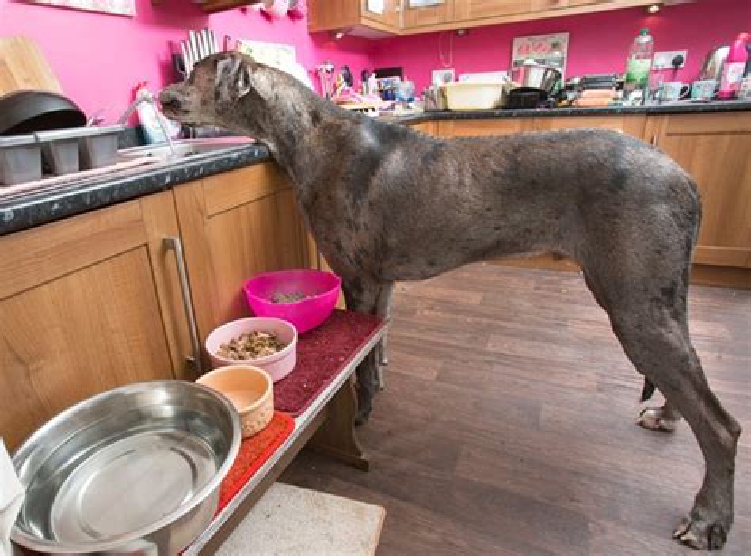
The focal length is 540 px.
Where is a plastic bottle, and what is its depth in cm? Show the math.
Pixel: (639, 67)
Endpoints: (632, 102), (645, 27)
Apparent span = sqrt((645 - 632)^2 + (102 - 27)^2) = 76 px
Real span: about 35.0 cm
Depth = focal length * real span / apparent span = 540 * 35.0 / 76 = 248.7 cm
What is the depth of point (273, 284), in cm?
146.6
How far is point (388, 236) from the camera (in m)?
1.35
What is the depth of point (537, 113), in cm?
240.4
